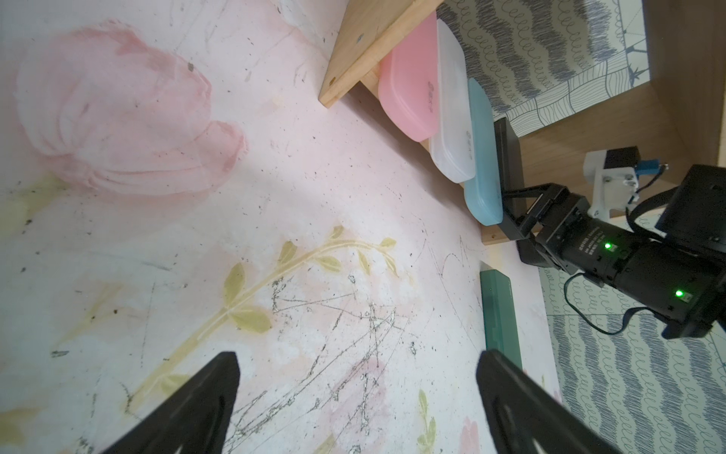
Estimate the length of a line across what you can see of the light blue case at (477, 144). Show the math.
True size: about 21.6 cm
Edge pixels: (471, 78), (486, 225)
Apparent size = sqrt((486 - 471)^2 + (225 - 78)^2) = 148 px
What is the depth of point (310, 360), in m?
0.200
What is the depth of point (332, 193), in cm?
25.6
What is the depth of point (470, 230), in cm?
46.0
